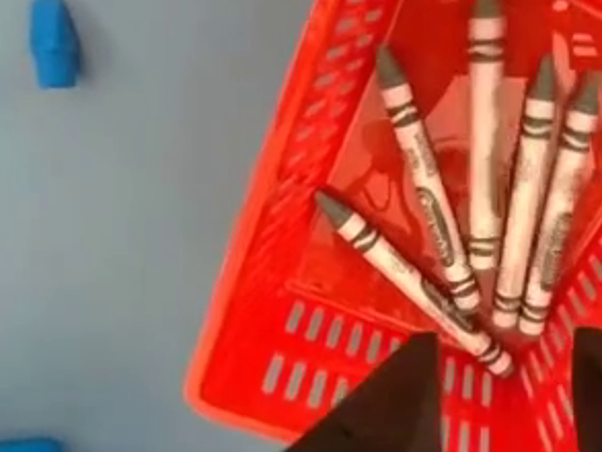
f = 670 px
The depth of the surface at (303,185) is 7 in.
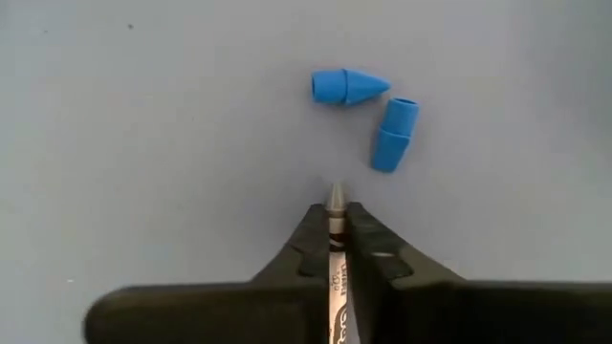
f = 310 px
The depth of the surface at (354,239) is 3 in.
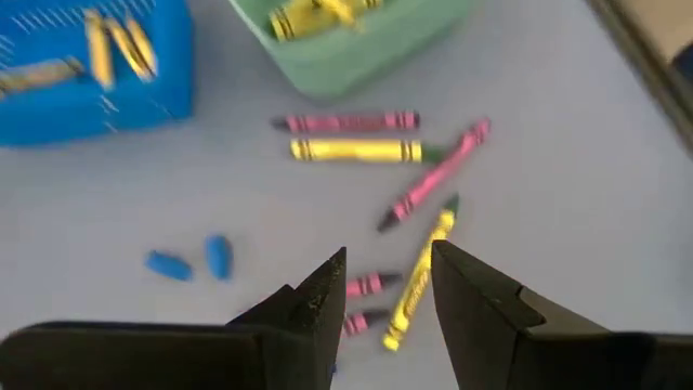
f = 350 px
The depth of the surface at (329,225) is 8 in.
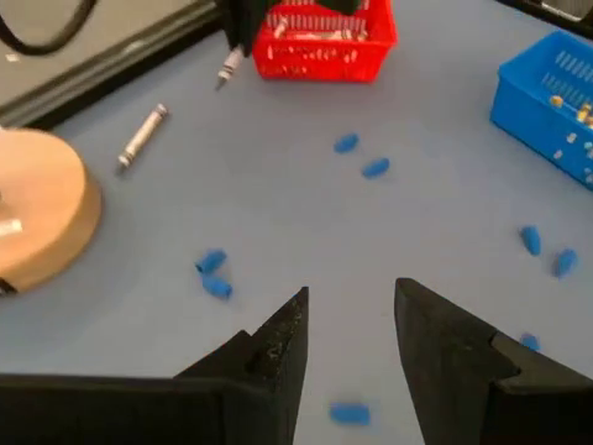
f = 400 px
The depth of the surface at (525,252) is 13 in.
